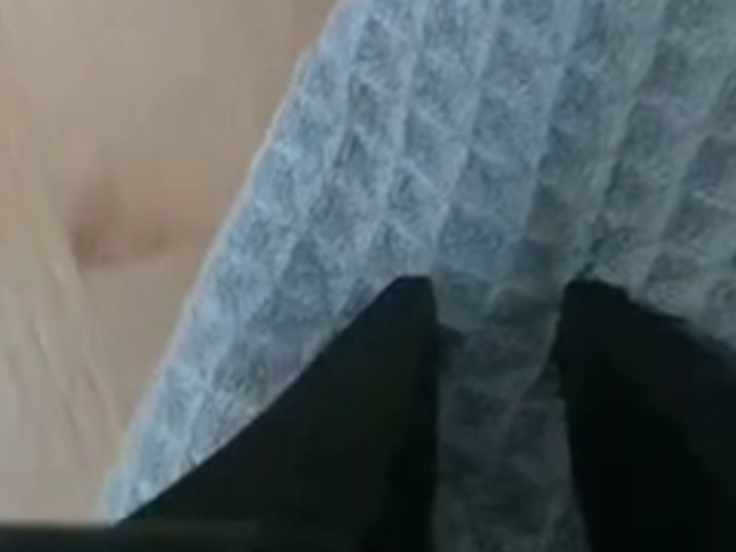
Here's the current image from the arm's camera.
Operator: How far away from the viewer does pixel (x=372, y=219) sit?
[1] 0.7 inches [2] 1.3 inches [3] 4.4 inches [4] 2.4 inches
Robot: [3] 4.4 inches
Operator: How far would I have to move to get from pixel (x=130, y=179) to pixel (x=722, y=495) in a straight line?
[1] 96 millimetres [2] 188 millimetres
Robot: [1] 96 millimetres
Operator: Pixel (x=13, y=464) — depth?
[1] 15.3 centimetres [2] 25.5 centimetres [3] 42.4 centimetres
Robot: [1] 15.3 centimetres
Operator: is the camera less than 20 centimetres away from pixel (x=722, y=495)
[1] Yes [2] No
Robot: [1] Yes
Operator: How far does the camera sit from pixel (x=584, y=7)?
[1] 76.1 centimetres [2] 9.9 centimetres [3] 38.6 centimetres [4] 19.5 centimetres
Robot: [2] 9.9 centimetres
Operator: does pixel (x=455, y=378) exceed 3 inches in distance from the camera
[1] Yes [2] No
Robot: [1] Yes
